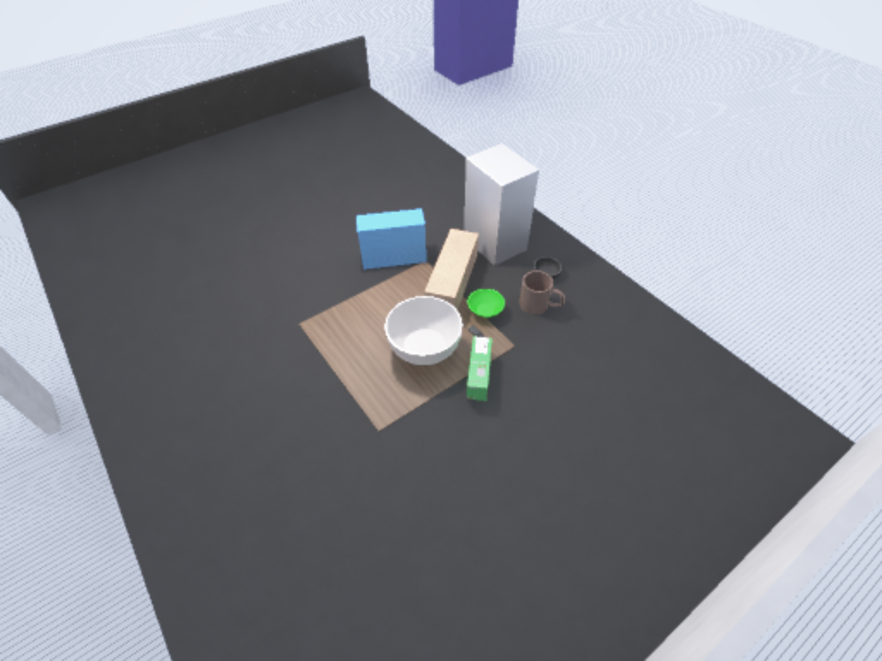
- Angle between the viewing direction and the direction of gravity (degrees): 40 degrees
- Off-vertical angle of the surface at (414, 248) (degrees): 0 degrees
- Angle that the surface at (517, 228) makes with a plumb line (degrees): 0 degrees
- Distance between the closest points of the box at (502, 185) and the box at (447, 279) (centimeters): 1.4 cm
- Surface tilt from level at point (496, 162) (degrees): 0 degrees
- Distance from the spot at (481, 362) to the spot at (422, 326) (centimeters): 18.4 cm
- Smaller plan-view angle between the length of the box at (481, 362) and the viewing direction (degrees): 8 degrees
